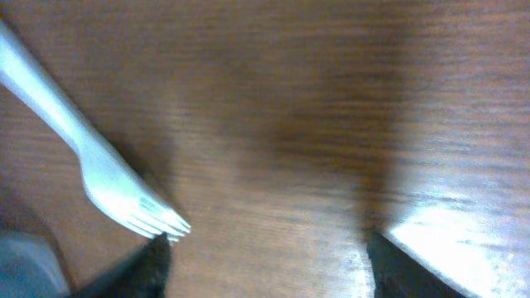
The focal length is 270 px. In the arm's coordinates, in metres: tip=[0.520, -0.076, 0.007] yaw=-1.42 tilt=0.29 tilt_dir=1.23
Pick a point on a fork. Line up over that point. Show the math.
Fork: at (118, 191)
Where the gripper would land: (271, 225)
Gap right in the image ~ -0.064 m
Gap up in the image ~ 0.011 m
Image right, in the arm's axes = (cos(yaw), sin(yaw)) = (cos(-1.42), sin(-1.42)) = (0.150, -0.989)
Image up, in the arm's axes = (-sin(yaw), cos(yaw)) = (0.989, 0.150)
Move = gap right * image right + gap up * image up = -0.064 * (0.150, -0.989) + 0.011 * (0.989, 0.150) = (0.001, 0.065) m
Target = tip + move = (0.520, -0.076) + (0.001, 0.065) = (0.521, -0.011) m
Distance to move = sqrt(0.001**2 + 0.065**2) = 0.065 m
Lined up to begin with (within 0.02 m)? 0.065 >= 0.02, so no
